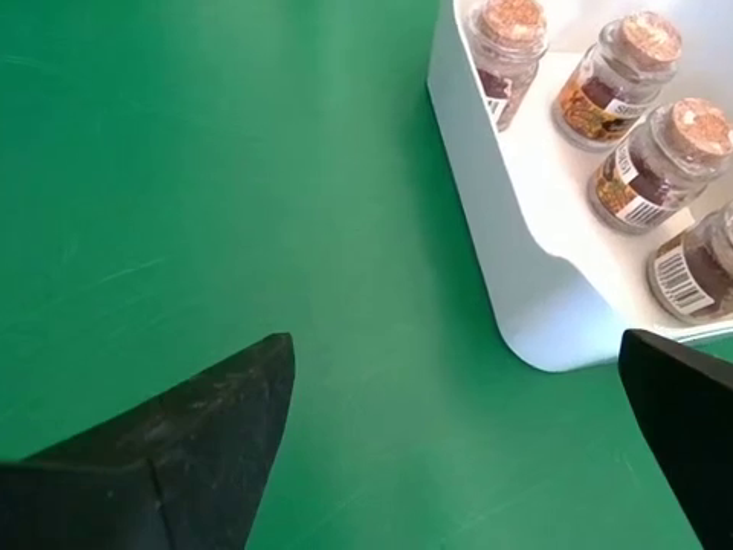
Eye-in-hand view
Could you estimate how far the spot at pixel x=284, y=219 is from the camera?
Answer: 22.1 centimeters
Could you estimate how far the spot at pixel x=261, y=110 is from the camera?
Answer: 24.4 centimeters
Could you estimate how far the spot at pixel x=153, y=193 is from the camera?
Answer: 21.9 centimeters
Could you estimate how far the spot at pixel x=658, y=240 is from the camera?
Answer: 23.4 centimeters
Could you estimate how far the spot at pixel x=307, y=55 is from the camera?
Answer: 26.3 centimeters
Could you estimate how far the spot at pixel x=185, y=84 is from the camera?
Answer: 24.5 centimeters
